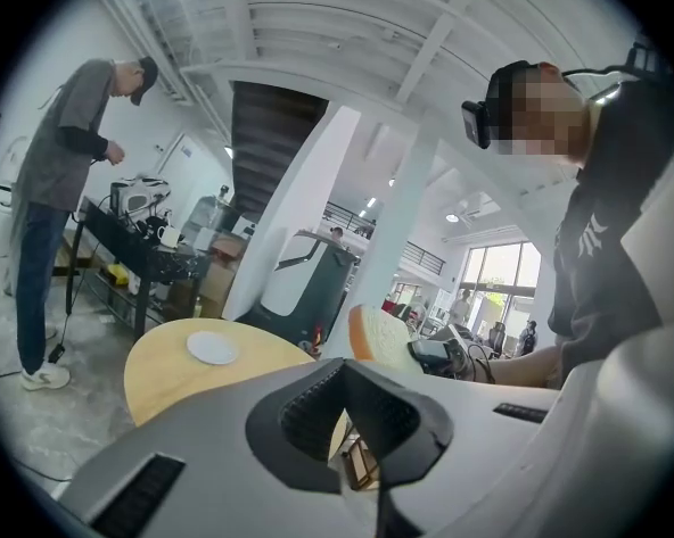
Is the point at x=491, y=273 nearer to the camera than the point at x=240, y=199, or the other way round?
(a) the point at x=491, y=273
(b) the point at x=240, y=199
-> b
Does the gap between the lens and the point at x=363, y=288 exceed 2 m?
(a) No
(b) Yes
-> a
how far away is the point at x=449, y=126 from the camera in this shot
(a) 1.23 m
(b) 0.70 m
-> a
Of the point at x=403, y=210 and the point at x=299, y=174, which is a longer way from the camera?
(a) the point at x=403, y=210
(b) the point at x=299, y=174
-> b
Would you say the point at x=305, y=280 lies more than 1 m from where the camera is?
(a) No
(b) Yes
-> b
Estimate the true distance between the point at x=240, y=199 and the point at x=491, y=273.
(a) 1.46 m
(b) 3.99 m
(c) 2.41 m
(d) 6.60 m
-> d
